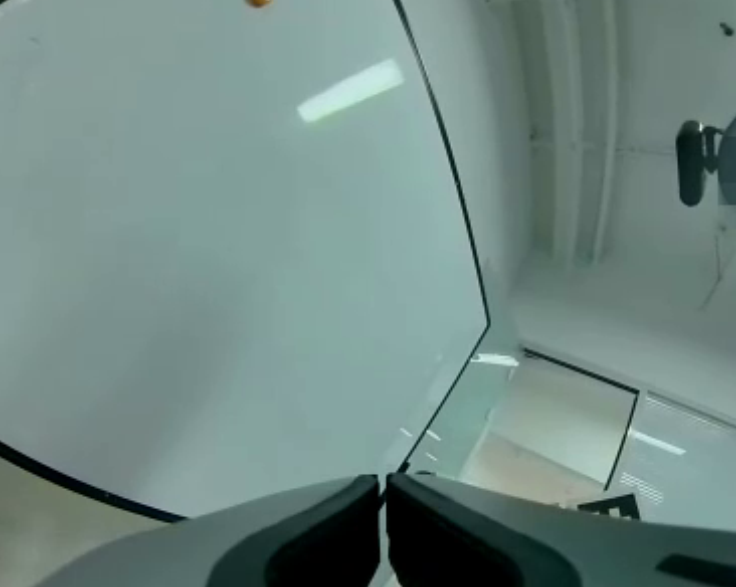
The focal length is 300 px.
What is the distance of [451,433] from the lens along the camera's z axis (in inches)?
61.97

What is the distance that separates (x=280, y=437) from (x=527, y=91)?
8.247 feet

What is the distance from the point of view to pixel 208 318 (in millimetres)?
368

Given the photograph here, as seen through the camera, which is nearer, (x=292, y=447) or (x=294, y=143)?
(x=294, y=143)

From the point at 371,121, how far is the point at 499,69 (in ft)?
5.333

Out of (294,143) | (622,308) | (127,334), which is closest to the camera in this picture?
(127,334)

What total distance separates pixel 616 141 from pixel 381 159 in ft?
7.532

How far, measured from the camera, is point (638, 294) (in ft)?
6.827

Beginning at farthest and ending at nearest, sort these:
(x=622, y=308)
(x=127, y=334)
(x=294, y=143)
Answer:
(x=622, y=308) > (x=294, y=143) > (x=127, y=334)

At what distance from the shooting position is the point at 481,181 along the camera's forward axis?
65.66 inches

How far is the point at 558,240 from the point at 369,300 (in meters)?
2.501

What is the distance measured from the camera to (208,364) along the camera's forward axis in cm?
37.6

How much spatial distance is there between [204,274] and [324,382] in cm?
29.2

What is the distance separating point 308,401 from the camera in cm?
51.9

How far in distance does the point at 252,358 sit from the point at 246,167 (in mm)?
263

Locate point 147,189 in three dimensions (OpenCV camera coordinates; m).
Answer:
(-0.240, -0.120, 0.292)

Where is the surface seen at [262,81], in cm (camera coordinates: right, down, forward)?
(-13.7, -28.0, 35.4)

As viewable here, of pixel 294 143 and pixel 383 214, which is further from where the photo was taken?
pixel 383 214

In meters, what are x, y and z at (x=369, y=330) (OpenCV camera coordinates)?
(0.002, 0.074, 0.600)

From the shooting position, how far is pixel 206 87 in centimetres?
30.8

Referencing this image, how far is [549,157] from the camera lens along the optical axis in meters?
2.101

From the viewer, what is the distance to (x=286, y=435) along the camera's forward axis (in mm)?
493

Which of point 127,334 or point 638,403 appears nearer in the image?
point 127,334
